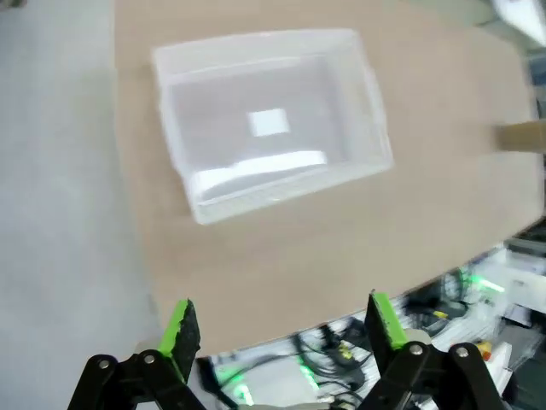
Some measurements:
[INFO] the point at [431, 152] compared to the point at [296, 89], nearer: the point at [296, 89]
[INFO] the point at [188, 248] camera range: 16 inches
[INFO] range to the shallow white lattice plastic basket at pixel [269, 119]: 17 inches
[INFO] the point at [490, 193] distance from lens: 24 inches
[INFO] the point at [275, 86] camera distance: 17 inches
[INFO] the point at [494, 371] or the point at [203, 283] farther away: the point at [494, 371]
[INFO] Euclidean distance the point at [188, 248] to the shallow white lattice plastic basket at pixel [269, 119]: 9 inches
